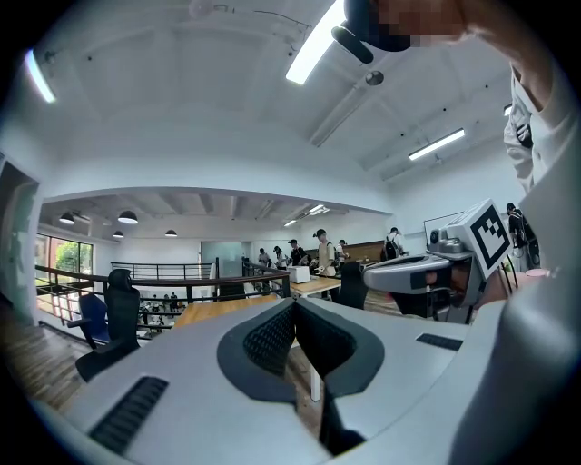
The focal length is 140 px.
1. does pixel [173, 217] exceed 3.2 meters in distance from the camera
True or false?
True
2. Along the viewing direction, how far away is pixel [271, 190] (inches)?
76.9 inches
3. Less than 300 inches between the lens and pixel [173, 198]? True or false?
True
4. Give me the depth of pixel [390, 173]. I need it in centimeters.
327.6 centimeters
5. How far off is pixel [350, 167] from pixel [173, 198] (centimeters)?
609.3 centimeters
